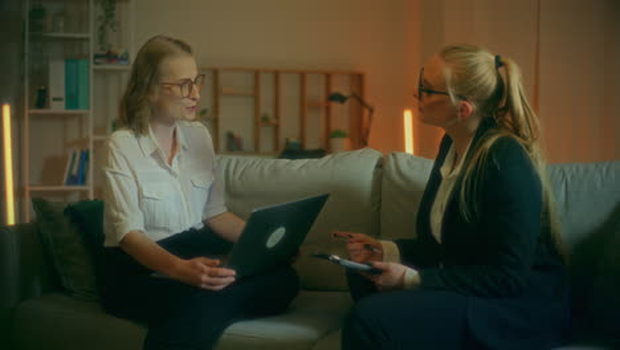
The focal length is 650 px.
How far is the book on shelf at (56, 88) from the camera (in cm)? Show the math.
Edges: (56, 59), (56, 110)
True size ≈ 35.2 cm
Apparent size = 110 − 59 = 51 px
Distance = focal length × true size / apparent size = 650 × 35.2 / 51 = 448.6 cm
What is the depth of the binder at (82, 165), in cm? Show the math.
Edges: (85, 149), (80, 185)
True size ≈ 25.9 cm
Apparent size = √((85 − 80)² + (185 − 149)²) = 36 px
Distance = focal length × true size / apparent size = 650 × 25.9 / 36 = 467.6 cm
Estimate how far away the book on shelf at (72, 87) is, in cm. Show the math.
Edges: (71, 58), (71, 110)
True size ≈ 35.6 cm
Apparent size = 110 − 58 = 52 px
Distance = focal length × true size / apparent size = 650 × 35.6 / 52 = 445.0 cm
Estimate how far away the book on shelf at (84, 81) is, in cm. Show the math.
Edges: (83, 58), (83, 110)
True size ≈ 35.6 cm
Apparent size = 110 − 58 = 52 px
Distance = focal length × true size / apparent size = 650 × 35.6 / 52 = 445.0 cm
